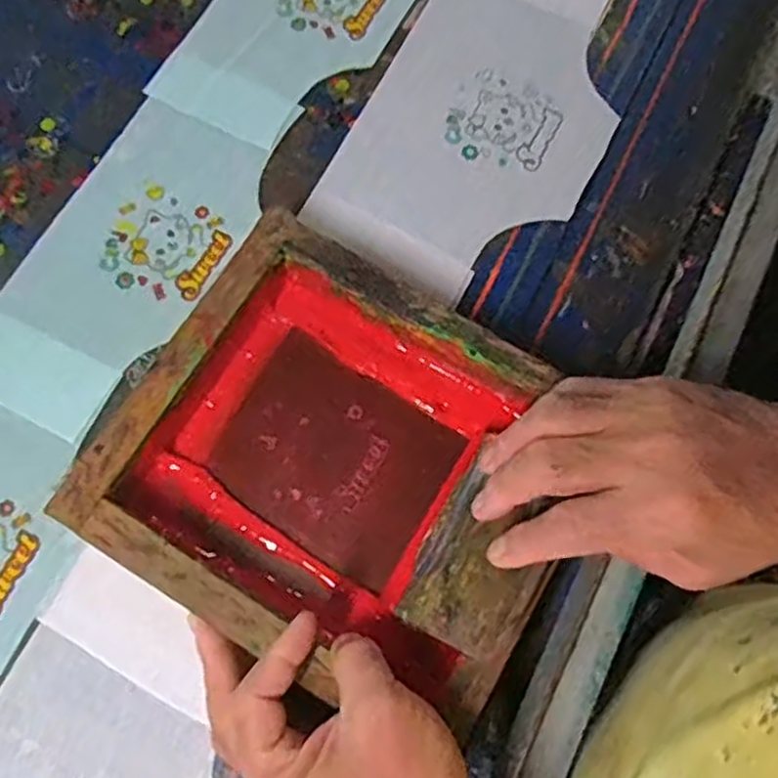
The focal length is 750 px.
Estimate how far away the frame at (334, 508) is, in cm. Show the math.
Endpoints: (151, 367), (541, 595)
Actual size ≈ 27.1 cm
Size in the image = √((541 − 151)² + (595 − 367)²) = 452 px
Distance from the camera = focal length × actual size ÷ size in the image = 750 × 27.1 ÷ 452 = 45.0 cm
